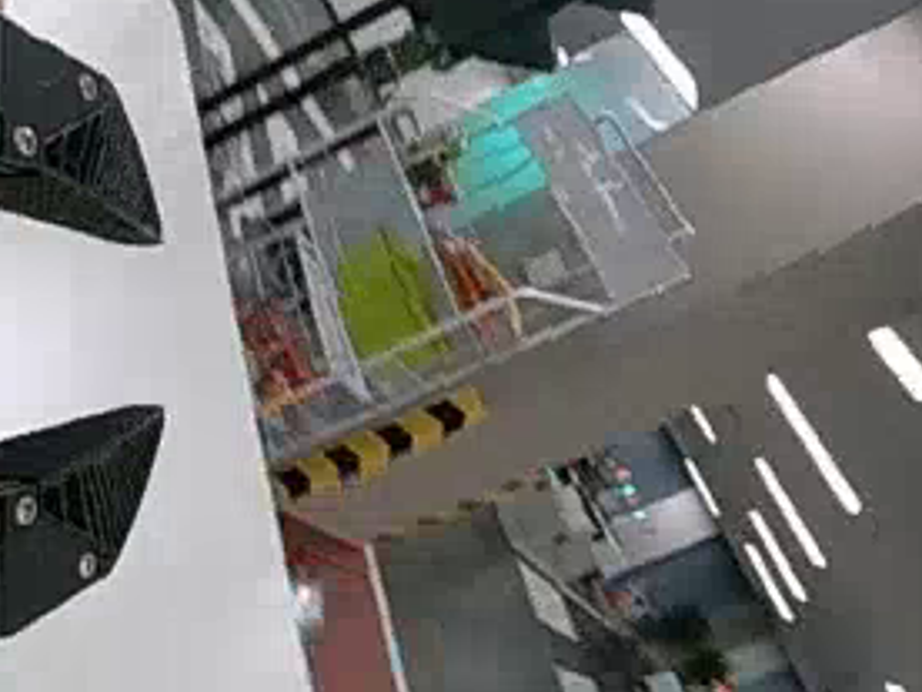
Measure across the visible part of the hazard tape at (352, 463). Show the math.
Actual span ≈ 74.6 cm
Opposite edges: (287, 493), (479, 397)
Span in the image = √((479 − 287)² + (493 − 397)²) = 215 px
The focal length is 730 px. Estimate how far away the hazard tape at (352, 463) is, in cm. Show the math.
Distance = focal length × actual span / span in the image = 730 × 74.6 / 215 = 253.3 cm
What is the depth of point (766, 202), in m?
2.247
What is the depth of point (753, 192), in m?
2.279
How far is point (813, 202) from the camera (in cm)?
219.0
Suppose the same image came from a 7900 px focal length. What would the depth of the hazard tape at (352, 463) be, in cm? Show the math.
Distance = focal length × actual span / span in the image = 7900 × 74.6 / 215 = 2741.1 cm
